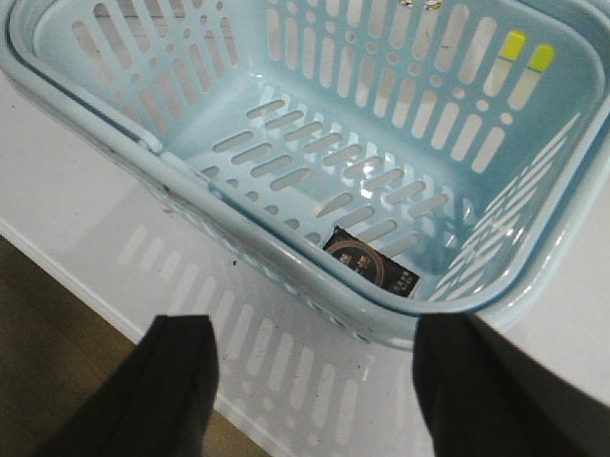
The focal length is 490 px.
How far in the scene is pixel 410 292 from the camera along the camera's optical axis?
361 millimetres

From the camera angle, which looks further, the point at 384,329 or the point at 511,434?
the point at 384,329

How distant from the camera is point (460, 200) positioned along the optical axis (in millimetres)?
422

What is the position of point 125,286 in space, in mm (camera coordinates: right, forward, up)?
(-144, 399, -46)

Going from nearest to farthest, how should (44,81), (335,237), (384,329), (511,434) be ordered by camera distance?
(511,434)
(384,329)
(44,81)
(335,237)

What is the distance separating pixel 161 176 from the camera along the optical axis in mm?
224

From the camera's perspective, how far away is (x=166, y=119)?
1.372ft

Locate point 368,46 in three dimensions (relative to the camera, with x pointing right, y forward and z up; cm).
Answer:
(4.9, 38.0, 14.1)

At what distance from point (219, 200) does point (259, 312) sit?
18.9 cm

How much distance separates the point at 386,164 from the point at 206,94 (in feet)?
0.57

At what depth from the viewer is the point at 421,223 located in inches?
16.25

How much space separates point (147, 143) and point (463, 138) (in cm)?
25.7

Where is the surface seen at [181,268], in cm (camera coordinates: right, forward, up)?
(-10.1, 40.4, -3.2)

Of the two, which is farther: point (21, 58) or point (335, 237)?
point (335, 237)

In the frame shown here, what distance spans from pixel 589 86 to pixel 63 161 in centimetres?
41.3

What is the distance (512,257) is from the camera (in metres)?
0.21

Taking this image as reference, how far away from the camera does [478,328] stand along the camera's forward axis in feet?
0.34

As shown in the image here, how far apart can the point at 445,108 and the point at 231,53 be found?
0.20 metres

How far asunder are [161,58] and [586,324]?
1.256 ft

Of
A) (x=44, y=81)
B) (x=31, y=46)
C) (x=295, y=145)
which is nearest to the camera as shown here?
(x=44, y=81)

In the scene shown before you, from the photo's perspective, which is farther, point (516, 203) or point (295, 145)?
point (295, 145)

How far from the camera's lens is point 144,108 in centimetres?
39.2

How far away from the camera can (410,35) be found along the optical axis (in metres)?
0.35
